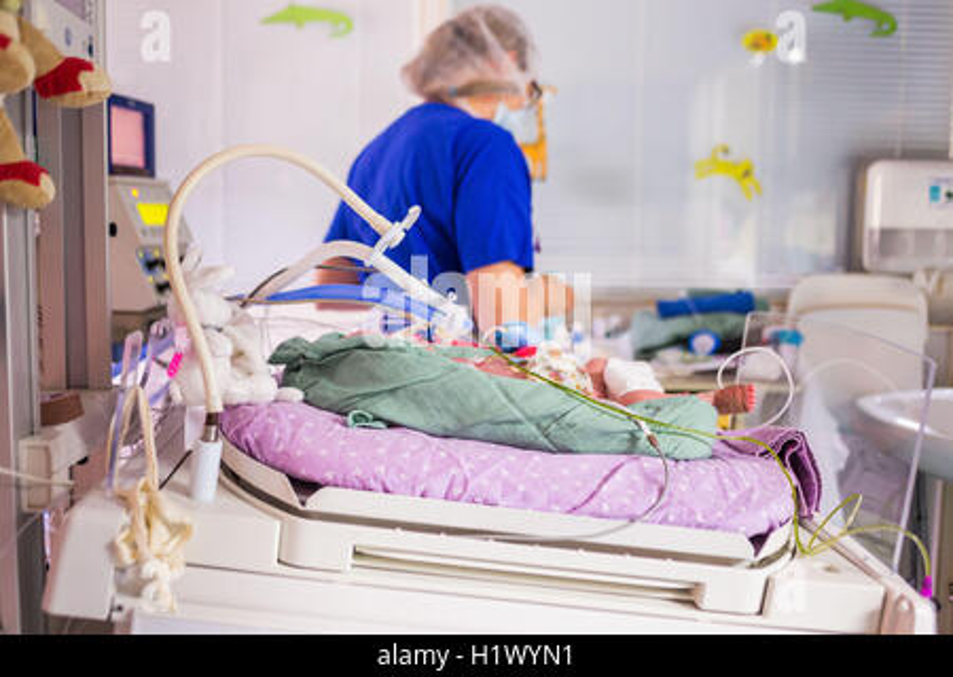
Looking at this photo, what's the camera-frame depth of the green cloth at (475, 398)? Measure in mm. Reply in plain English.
In this image, the depth of the green cloth at (475, 398) is roughly 1605 mm.
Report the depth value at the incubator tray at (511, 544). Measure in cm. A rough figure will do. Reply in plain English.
The distance between the lens and the incubator tray at (511, 544) is 150 cm.
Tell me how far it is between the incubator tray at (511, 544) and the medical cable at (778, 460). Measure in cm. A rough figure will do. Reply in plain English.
The straight-line distance between the incubator tray at (511, 544) and the medical cable at (778, 460) is 34 cm.
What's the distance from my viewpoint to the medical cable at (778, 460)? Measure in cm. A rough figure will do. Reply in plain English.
The medical cable at (778, 460) lies at roughly 162 cm from the camera.
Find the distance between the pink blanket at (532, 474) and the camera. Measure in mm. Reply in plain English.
The depth of the pink blanket at (532, 474) is 1529 mm.
